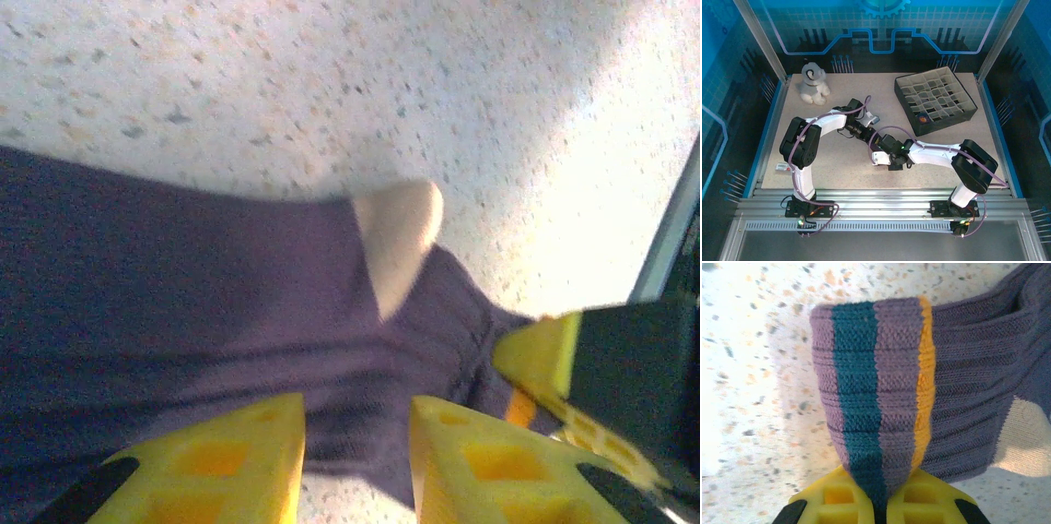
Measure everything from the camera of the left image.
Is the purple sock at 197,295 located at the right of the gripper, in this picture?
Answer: Nope
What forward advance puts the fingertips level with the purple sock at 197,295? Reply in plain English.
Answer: For the fingertips to be even with the purple sock at 197,295, the arm must advance 2.8 cm.
